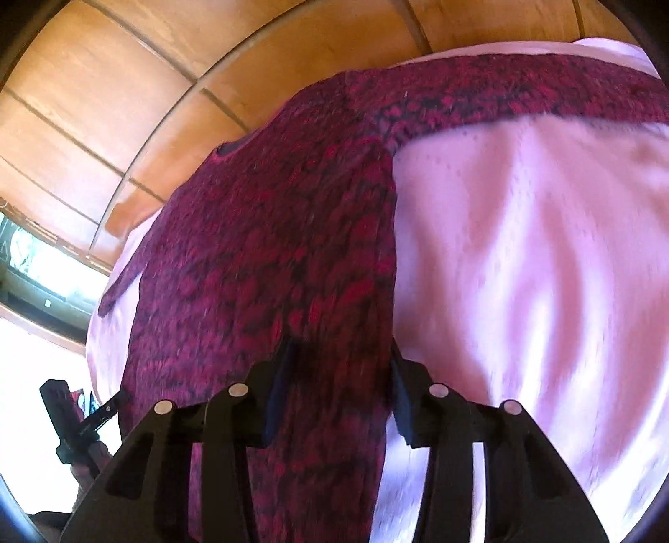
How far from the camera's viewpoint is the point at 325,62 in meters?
0.39

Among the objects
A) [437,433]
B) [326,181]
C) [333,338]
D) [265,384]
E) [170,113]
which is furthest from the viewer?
[170,113]

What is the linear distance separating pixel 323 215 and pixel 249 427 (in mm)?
126

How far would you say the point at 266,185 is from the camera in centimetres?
21.8

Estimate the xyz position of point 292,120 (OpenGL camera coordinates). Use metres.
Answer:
(-0.045, 0.197, -0.268)

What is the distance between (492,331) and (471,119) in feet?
0.56

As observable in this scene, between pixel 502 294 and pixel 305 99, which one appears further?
pixel 305 99

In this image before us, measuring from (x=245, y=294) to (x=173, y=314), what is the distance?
0.371 ft

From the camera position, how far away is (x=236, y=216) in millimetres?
227

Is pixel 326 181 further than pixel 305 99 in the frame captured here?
No

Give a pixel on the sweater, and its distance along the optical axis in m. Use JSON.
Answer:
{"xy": [272, 259], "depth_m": 0.167}

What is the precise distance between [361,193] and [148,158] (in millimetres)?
794

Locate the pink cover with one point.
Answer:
[522,259]

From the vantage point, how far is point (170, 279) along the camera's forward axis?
0.848 feet

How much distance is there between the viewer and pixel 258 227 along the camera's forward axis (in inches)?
7.61

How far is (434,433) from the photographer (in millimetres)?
63

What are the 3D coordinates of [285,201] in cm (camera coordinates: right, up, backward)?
(-3.4, 6.1, -18.7)

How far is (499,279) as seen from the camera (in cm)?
10.3

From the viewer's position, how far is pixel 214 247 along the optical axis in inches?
8.90

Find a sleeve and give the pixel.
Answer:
(522, 90)

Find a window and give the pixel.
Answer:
(37,267)
